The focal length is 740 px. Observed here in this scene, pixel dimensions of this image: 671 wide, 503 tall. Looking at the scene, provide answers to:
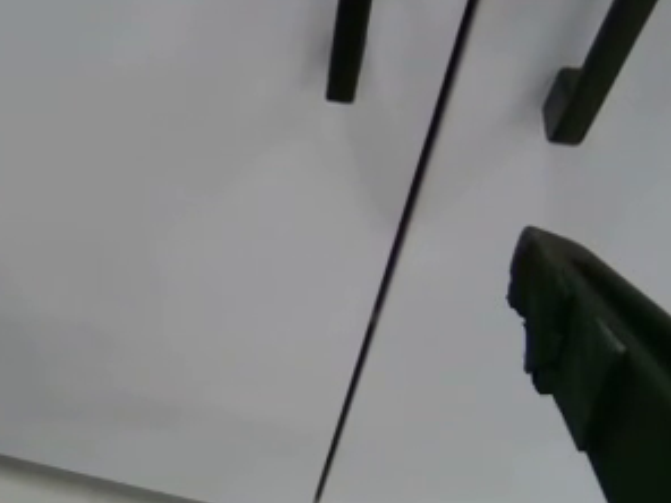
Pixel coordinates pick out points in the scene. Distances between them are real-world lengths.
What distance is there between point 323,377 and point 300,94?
20.7cm

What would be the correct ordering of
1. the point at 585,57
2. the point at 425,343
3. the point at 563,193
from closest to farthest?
the point at 585,57 → the point at 563,193 → the point at 425,343

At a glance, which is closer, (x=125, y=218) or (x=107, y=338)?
(x=125, y=218)

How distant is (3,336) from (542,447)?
1.145ft

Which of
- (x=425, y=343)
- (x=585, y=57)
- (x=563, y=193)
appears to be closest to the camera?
(x=585, y=57)

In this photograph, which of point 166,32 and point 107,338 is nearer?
point 166,32

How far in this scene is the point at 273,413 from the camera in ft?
1.625

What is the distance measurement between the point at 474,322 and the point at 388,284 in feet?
0.159

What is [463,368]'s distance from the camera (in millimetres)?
425

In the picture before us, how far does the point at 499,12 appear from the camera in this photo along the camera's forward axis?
0.267 metres

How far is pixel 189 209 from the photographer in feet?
1.162

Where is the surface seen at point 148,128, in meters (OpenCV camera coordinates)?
(-0.081, -0.054, 0.318)

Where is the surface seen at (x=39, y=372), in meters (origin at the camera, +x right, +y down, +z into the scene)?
(-0.209, 0.087, 0.502)

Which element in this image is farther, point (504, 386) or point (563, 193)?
point (504, 386)

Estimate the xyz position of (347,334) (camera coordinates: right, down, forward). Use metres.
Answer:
(0.006, 0.046, 0.416)

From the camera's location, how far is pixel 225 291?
0.400 meters

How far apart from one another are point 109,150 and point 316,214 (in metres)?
0.098

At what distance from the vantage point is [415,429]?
1.585ft

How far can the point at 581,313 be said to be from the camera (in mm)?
116

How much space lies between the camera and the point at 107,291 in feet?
1.360

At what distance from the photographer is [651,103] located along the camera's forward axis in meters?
0.287

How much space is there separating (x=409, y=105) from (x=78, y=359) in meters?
0.297

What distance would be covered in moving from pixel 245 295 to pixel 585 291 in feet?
0.965
